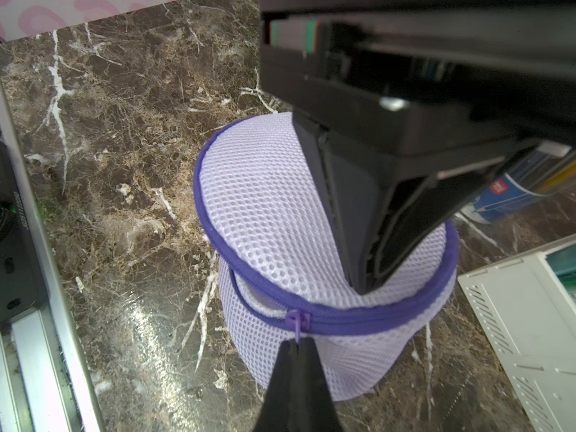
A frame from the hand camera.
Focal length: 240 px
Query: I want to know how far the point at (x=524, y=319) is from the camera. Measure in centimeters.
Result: 20.4 cm
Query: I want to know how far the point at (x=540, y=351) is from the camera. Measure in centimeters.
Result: 19.8 cm
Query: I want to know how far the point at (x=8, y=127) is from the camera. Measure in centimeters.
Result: 29.1 cm
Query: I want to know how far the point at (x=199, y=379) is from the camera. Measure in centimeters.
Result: 21.2 cm
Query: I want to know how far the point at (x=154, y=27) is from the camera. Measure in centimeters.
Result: 38.3 cm
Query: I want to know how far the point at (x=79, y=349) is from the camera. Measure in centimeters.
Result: 21.4 cm
